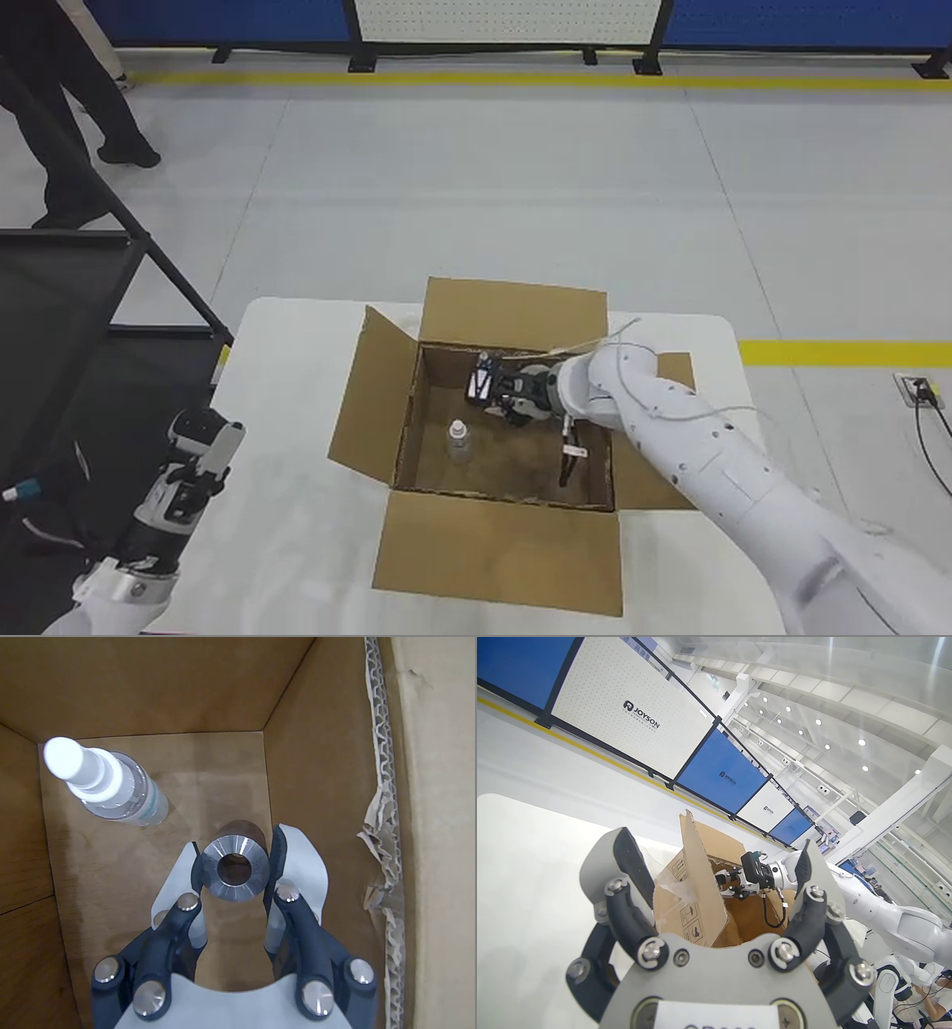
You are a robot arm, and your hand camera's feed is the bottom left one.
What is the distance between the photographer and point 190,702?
0.176 metres

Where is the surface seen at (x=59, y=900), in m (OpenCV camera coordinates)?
(-0.170, 0.066, 0.215)

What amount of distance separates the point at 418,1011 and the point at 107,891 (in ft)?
0.805

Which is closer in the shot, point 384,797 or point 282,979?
point 282,979

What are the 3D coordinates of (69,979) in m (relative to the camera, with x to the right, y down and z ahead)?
(-0.166, 0.146, 0.217)

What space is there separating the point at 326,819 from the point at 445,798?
0.057 meters

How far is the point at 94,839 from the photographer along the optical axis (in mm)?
219

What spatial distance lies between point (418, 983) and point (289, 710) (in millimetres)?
180

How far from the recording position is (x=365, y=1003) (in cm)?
6.1

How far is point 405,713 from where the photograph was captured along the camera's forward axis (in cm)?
8.7

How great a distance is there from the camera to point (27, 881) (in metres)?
0.186

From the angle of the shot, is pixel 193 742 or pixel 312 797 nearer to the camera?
pixel 312 797

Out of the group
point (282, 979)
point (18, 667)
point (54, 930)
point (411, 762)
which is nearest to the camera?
point (282, 979)

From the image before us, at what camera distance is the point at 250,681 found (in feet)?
0.514

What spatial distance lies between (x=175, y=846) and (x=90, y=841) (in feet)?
0.261

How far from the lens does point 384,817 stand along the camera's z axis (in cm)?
9.2

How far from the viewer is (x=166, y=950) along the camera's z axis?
7.3cm

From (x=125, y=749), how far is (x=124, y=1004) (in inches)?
8.55

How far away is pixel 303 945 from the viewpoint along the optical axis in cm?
7.0

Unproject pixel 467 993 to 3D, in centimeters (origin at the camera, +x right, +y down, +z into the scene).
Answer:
(10.9, 7.7, 9.4)

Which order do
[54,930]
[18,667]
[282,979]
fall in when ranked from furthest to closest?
[54,930] > [18,667] > [282,979]

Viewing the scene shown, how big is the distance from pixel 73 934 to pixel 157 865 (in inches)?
4.00

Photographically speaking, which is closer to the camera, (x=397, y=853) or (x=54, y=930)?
(x=397, y=853)
